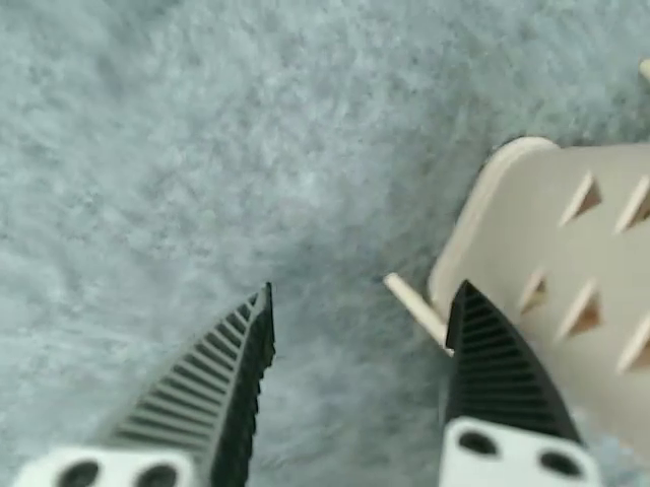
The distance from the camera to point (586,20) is 14.4 centimeters.
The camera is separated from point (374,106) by 13.6 centimeters.
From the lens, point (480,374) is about 9.2 centimeters away.
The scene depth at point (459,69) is 13.9 centimeters.
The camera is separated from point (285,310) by 14.0 centimeters.
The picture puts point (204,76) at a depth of 12.7 centimeters.
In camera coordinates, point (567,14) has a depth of 14.3 centimeters.
